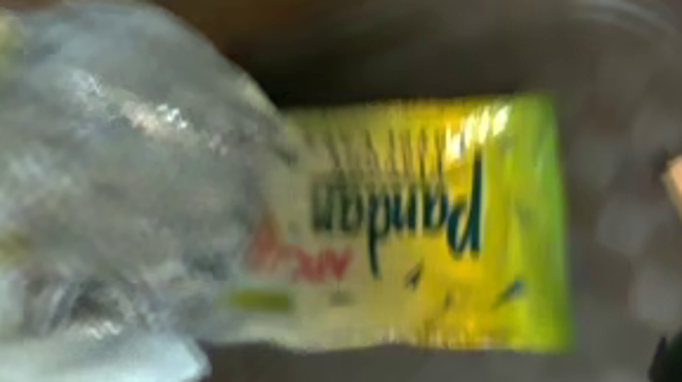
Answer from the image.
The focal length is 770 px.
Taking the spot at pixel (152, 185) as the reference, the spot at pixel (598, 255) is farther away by 33 mm.
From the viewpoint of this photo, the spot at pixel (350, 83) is 193 mm away.
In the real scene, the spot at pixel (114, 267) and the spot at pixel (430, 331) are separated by 71 mm, point to point.
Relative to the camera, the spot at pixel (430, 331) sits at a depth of 178 mm.
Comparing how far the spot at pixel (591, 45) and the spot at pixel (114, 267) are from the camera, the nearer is the spot at pixel (114, 267).
